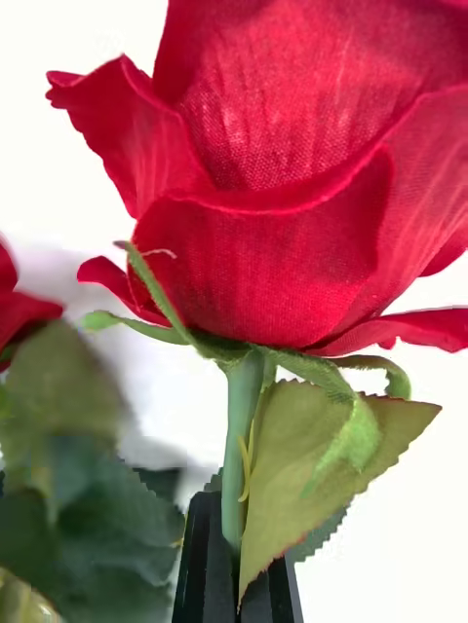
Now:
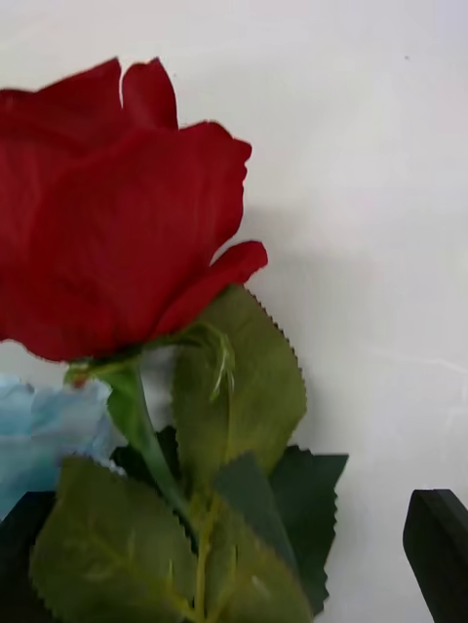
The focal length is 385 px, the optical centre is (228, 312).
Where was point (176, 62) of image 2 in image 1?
out of view
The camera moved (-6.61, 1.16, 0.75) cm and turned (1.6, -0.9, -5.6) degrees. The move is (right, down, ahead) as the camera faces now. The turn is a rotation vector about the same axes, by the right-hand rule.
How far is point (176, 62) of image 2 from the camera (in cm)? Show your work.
Match in image 1: out of view, so can't triangulate
Depth by eye ≈ 13.9 cm
